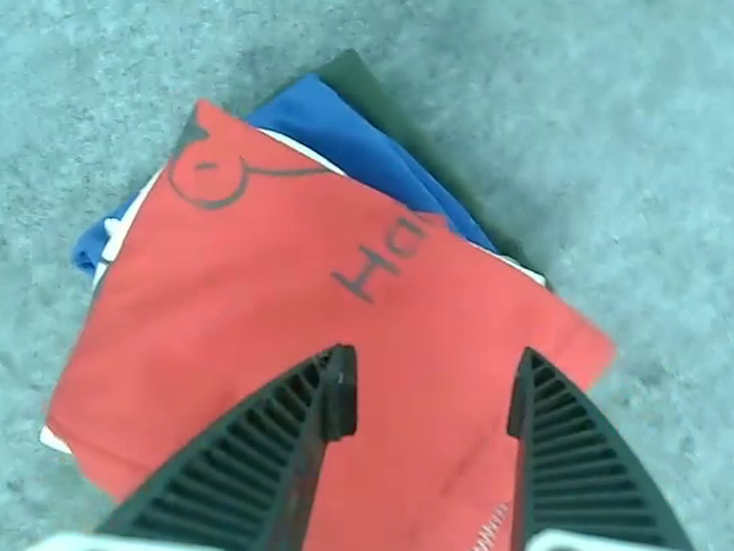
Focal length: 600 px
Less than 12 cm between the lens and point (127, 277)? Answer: no
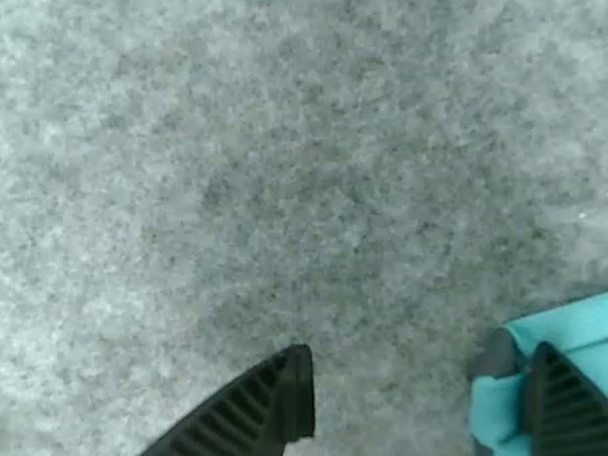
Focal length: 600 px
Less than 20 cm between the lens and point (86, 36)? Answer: yes
